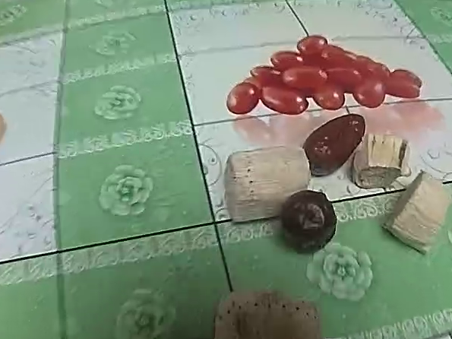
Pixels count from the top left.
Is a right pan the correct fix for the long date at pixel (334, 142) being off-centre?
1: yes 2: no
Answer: 1
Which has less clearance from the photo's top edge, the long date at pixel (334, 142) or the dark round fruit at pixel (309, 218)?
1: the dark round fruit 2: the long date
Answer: 2
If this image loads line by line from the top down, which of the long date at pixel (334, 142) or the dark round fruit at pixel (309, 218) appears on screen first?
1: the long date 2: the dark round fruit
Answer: 1
